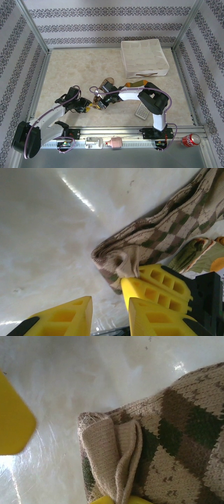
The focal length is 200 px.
The distance between the lens and the point at (142,388) is 0.104 m.
The z-distance from the camera to the point at (9,473) is 0.160 m.
Between the point at (122,413) and the point at (177,501), the object deeper in the scene is the point at (122,413).
The z-distance from the camera to the argyle sock at (195,441) is 0.074 m.
The point at (115,491) lies at roughly 0.083 m from the camera.
